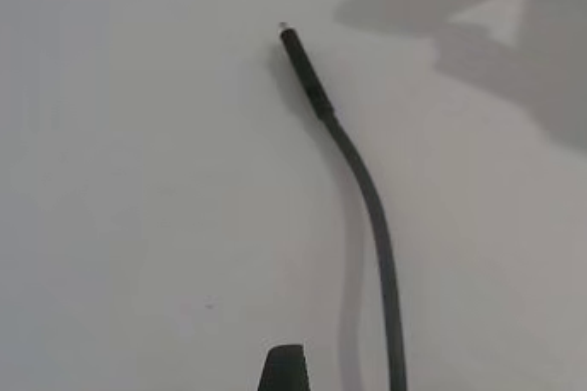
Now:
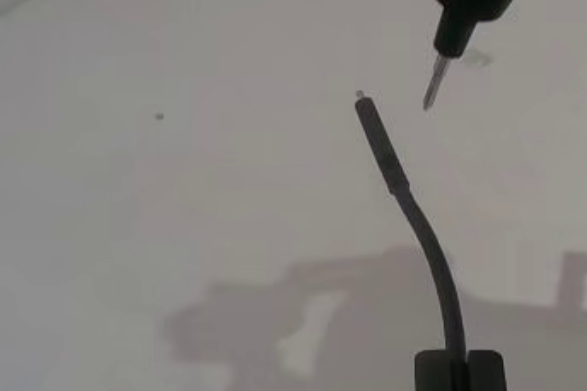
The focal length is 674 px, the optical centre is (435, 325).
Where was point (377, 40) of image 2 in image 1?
out of view
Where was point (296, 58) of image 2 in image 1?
out of view
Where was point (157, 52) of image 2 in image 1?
out of view
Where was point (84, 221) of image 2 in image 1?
out of view
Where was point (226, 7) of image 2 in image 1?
out of view
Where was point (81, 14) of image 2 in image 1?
out of view
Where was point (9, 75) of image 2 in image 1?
out of view
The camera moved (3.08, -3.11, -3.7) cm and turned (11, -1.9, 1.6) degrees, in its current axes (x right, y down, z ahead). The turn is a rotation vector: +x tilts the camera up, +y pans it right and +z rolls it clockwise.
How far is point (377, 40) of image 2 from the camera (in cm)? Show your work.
Match in image 1: out of view, so can't triangulate
Estimated depth ≈ 43.8 cm
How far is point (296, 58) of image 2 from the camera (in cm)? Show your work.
Match in image 1: out of view, so can't triangulate
Estimated depth ≈ 42.9 cm
